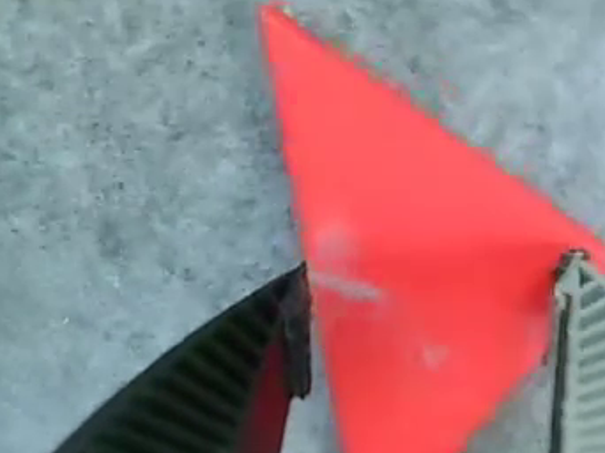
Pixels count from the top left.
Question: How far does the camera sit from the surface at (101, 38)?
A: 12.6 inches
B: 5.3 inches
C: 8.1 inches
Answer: B: 5.3 inches

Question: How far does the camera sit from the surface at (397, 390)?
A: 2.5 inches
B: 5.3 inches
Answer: B: 5.3 inches

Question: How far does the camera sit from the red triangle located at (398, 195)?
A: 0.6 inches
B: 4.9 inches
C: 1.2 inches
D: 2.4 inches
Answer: B: 4.9 inches

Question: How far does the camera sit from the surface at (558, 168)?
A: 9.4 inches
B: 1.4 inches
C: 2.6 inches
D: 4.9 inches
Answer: D: 4.9 inches

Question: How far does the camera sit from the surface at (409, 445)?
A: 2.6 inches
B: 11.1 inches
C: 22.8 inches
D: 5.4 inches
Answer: D: 5.4 inches

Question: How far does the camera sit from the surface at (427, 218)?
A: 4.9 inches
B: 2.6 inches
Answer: A: 4.9 inches

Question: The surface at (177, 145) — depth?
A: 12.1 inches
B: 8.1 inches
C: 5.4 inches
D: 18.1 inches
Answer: C: 5.4 inches

